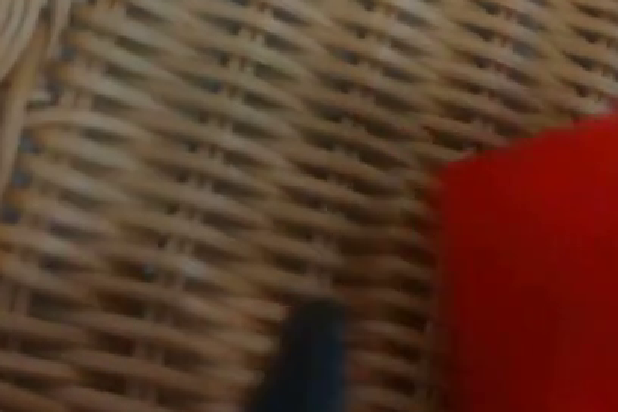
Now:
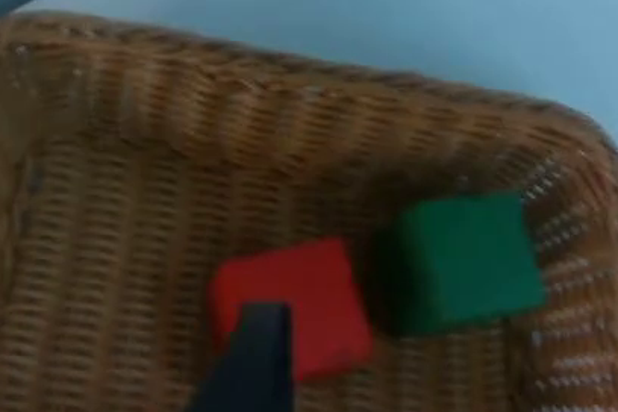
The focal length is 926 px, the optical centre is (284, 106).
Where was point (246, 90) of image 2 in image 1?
out of view
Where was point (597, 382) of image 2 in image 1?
out of view
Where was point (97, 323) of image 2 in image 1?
[252, 184]
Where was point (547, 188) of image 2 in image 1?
out of view
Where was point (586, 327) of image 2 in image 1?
out of view
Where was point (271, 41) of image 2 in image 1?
out of view
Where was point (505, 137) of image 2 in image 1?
out of view
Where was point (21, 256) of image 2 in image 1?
out of view
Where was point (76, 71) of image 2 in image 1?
out of view
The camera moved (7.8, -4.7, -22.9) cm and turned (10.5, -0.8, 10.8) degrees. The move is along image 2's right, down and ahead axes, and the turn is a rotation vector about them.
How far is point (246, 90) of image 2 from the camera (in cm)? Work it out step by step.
In image 1: out of view, so can't triangulate
Depth ≈ 39.2 cm
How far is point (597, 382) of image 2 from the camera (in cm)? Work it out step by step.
In image 1: out of view, so can't triangulate
Depth ≈ 38.2 cm
